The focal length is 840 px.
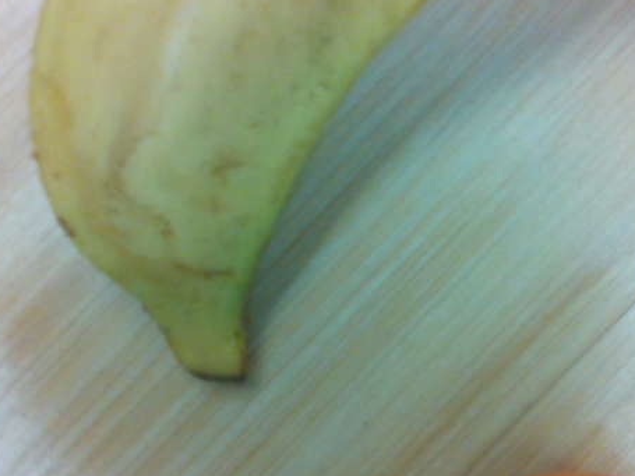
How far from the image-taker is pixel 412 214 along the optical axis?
128 millimetres

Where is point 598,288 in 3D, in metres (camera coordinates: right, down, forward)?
(0.044, 0.008, 0.131)

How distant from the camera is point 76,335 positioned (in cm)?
12.7

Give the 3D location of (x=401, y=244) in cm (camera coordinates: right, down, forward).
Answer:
(1.3, 0.1, 12.8)

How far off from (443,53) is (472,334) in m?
0.043

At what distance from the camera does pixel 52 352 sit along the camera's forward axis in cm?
12.7

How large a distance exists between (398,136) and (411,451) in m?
0.048

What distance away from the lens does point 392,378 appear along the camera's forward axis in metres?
0.129

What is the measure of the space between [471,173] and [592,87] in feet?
0.075

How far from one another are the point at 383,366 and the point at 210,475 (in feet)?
0.101

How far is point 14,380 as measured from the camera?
12.6cm

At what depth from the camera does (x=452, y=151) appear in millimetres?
128

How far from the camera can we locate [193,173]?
9.7cm

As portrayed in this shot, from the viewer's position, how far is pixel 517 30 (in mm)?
128

